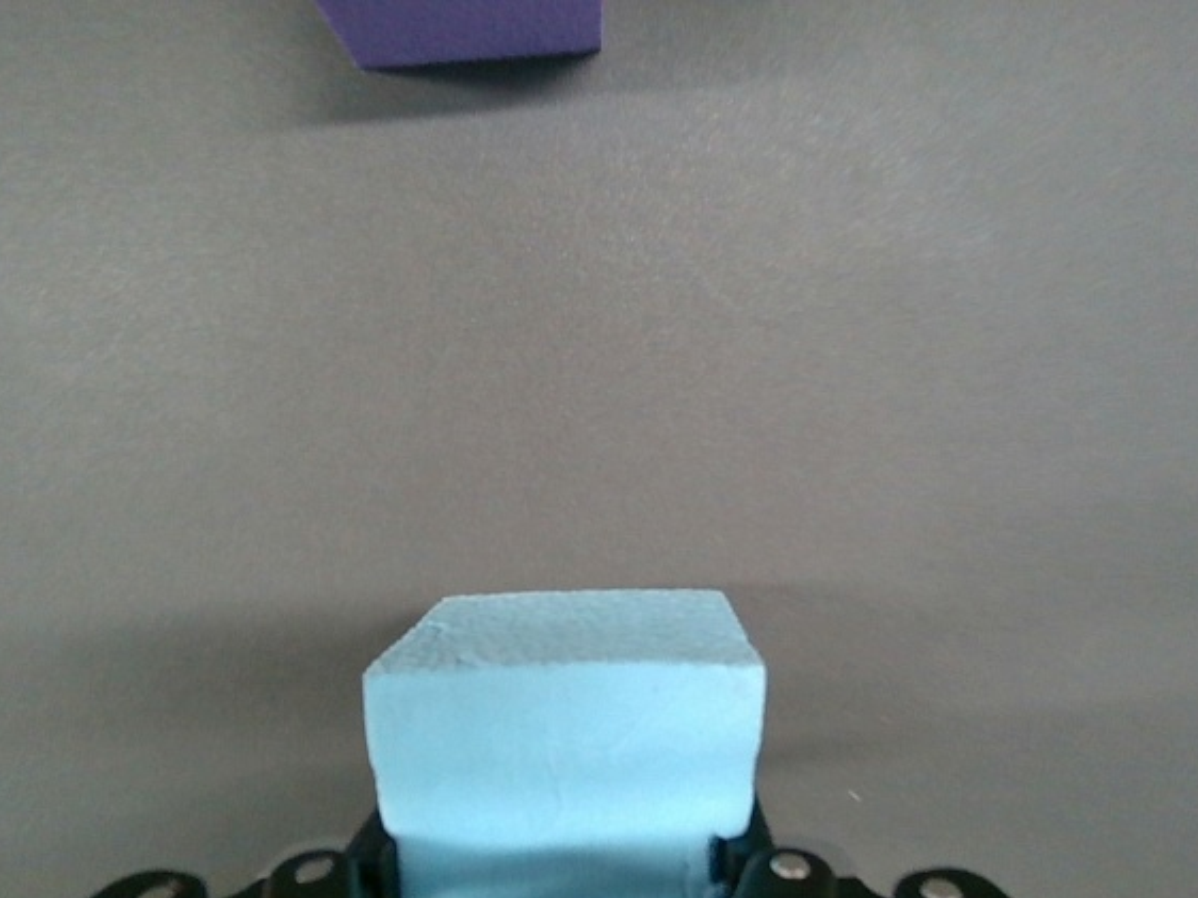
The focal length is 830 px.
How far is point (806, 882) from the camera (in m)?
0.112
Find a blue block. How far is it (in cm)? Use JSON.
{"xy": [561, 715], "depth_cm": 12.0}
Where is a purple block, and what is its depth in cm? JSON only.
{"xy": [463, 33], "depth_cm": 18.9}
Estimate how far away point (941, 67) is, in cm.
21.1
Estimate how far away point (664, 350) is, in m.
0.216
